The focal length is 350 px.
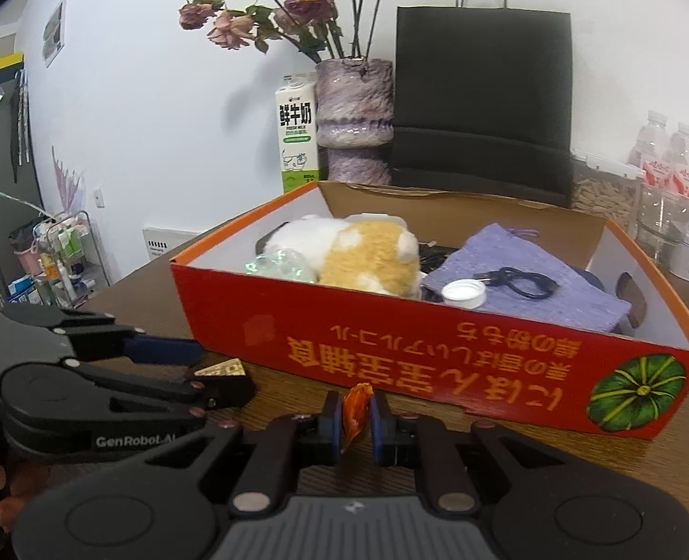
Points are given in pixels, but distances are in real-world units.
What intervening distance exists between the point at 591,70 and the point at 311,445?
629mm

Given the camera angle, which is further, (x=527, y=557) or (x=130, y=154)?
(x=130, y=154)

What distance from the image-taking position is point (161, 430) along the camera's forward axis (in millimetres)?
109

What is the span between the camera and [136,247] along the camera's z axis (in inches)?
48.70

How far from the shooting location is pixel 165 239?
1090mm

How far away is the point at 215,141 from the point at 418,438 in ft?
2.97

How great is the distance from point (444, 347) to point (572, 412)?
0.08 m

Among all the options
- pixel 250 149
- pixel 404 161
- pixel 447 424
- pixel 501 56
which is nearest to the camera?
pixel 447 424

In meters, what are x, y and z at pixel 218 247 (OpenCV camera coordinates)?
(-0.095, -0.026, 0.250)

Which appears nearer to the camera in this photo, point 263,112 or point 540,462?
point 540,462

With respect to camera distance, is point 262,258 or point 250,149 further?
point 250,149

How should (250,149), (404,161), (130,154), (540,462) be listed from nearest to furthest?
(540,462), (404,161), (250,149), (130,154)

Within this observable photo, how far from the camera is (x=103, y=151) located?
3.600 ft

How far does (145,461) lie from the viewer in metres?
0.06

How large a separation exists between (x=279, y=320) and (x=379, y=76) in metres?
0.45

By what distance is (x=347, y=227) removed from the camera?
0.25 meters

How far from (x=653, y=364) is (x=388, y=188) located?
12.12 inches

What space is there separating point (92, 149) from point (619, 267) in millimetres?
1701

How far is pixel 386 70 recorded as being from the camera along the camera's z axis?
1.567 ft

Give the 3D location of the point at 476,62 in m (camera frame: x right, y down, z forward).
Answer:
(0.175, -0.305, 0.386)

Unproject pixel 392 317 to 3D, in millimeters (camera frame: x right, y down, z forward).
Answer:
(23, 18, 162)

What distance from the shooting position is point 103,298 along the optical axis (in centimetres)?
34.1

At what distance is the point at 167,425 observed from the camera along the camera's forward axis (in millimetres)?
112
